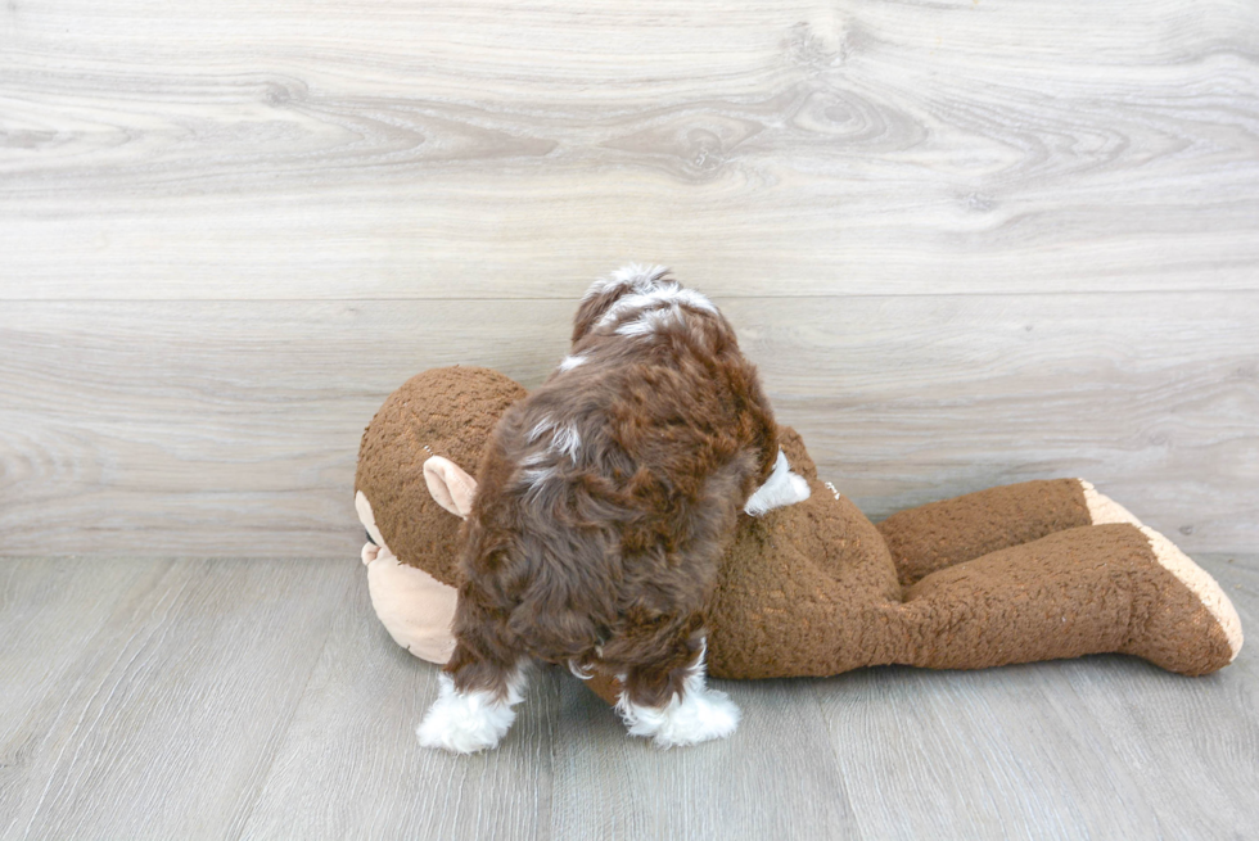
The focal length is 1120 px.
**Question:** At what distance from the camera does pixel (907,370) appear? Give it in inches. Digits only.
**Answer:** 34.2

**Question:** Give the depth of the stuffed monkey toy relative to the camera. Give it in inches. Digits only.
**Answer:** 29.6

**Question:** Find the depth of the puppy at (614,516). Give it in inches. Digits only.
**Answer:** 24.2

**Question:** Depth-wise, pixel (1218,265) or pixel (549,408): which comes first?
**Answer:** pixel (549,408)

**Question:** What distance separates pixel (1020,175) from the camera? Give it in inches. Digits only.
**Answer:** 32.3

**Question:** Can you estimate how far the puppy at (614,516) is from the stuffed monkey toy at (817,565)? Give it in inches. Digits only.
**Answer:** 7.8

